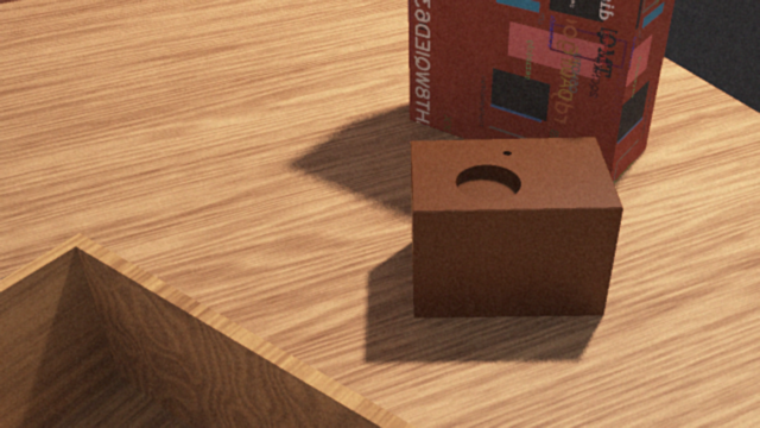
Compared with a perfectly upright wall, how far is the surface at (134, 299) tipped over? 0°
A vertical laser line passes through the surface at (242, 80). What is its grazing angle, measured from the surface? 90°
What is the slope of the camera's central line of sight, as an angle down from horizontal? 36°
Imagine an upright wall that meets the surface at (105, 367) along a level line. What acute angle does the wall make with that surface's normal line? 90°
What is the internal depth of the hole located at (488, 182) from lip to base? 6 mm
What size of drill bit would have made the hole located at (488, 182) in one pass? 28 mm
